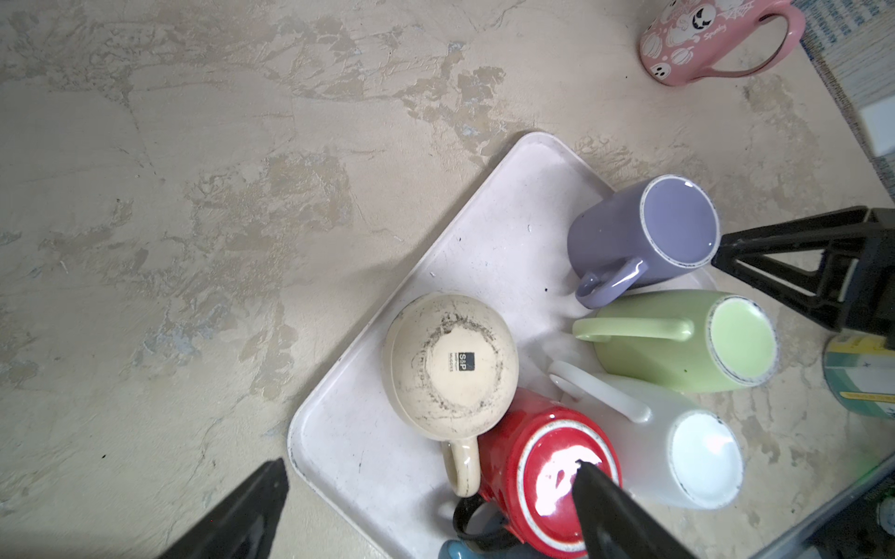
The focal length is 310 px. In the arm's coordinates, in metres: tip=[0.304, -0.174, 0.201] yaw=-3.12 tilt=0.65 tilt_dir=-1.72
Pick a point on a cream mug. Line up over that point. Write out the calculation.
Cream mug: pixel (449, 352)
Where the gripper would land: (404, 388)
Gap right in the image ≈ 0.027 m
Gap up in the image ≈ 0.020 m
Image right, in the arm's axes = (cos(yaw), sin(yaw)) = (cos(-3.12), sin(-3.12)) = (-1.000, -0.022)
Image up, in the arm's axes = (-sin(yaw), cos(yaw)) = (0.022, -1.000)
Move = gap right × image right + gap up × image up = 0.027 × (-1.000, -0.022) + 0.020 × (0.022, -1.000) = (-0.027, -0.021) m
Target = tip + move = (0.304, -0.174) + (-0.027, -0.021) = (0.277, -0.195) m
Length of the move = √((-0.027)² + (-0.021)²) = 0.034 m
Lined up already (within 0.02 m)? 0.034 ≥ 0.02, so no
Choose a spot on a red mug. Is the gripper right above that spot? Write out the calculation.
Red mug: pixel (533, 449)
Where the gripper would land: (404, 388)
Gap right in the image ≈ 0.081 m
Gap up in the image ≈ -0.036 m
Image right, in the arm's axes = (cos(yaw), sin(yaw)) = (cos(-3.12), sin(-3.12)) = (-1.000, -0.022)
Image up, in the arm's axes = (-sin(yaw), cos(yaw)) = (0.022, -1.000)
Move = gap right × image right + gap up × image up = 0.081 × (-1.000, -0.022) + (-0.036) × (0.022, -1.000) = (-0.082, 0.034) m
Target = tip + move = (0.304, -0.174) + (-0.082, 0.034) = (0.222, -0.140) m
Length of the move = √((-0.082)² + 0.034²) = 0.089 m
Lined up (within 0.02 m)? 0.089 ≥ 0.02, so no
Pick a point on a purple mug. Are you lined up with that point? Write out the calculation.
Purple mug: pixel (648, 235)
Where the gripper would land: (404, 388)
Gap right in the image ≈ 0.186 m
Gap up in the image ≈ 0.099 m
Image right, in the arm's axes = (cos(yaw), sin(yaw)) = (cos(-3.12), sin(-3.12)) = (-1.000, -0.022)
Image up, in the arm's axes = (-sin(yaw), cos(yaw)) = (0.022, -1.000)
Move = gap right × image right + gap up × image up = 0.186 × (-1.000, -0.022) + 0.099 × (0.022, -1.000) = (-0.184, -0.103) m
Target = tip + move = (0.304, -0.174) + (-0.184, -0.103) = (0.120, -0.277) m
Length of the move = √((-0.184)² + (-0.103)²) = 0.211 m
Lined up (within 0.02 m)? 0.211 ≥ 0.02, so no
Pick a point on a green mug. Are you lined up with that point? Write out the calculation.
Green mug: pixel (694, 340)
Where the gripper would land: (404, 388)
Gap right in the image ≈ 0.202 m
Gap up in the image ≈ 0.026 m
Image right, in the arm's axes = (cos(yaw), sin(yaw)) = (cos(-3.12), sin(-3.12)) = (-1.000, -0.022)
Image up, in the arm's axes = (-sin(yaw), cos(yaw)) = (0.022, -1.000)
Move = gap right × image right + gap up × image up = 0.202 × (-1.000, -0.022) + 0.026 × (0.022, -1.000) = (-0.201, -0.030) m
Target = tip + move = (0.304, -0.174) + (-0.201, -0.030) = (0.103, -0.204) m
Length of the move = √((-0.201)² + (-0.030)²) = 0.203 m
Lined up (within 0.02 m)? 0.203 ≥ 0.02, so no
